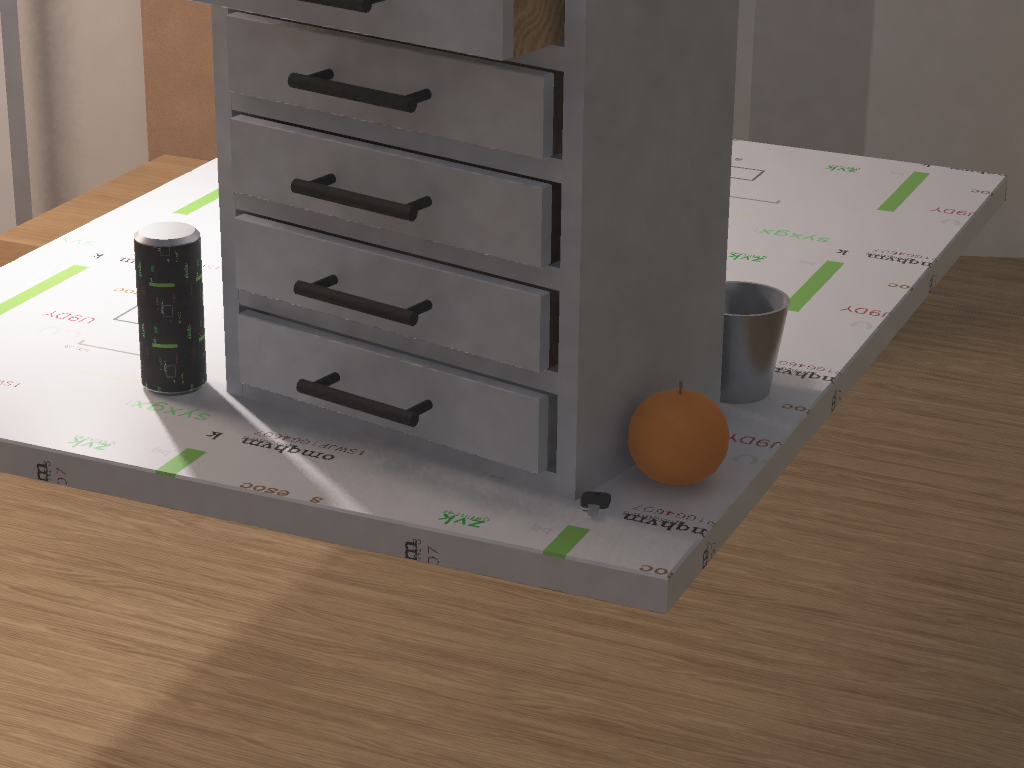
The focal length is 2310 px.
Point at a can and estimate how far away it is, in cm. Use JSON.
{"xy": [170, 308], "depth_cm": 184.2}
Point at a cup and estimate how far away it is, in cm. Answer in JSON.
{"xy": [751, 340], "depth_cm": 184.1}
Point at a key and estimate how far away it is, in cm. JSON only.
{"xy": [595, 502], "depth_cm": 168.8}
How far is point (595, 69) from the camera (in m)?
1.59
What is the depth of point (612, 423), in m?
1.72
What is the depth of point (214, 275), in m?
2.14
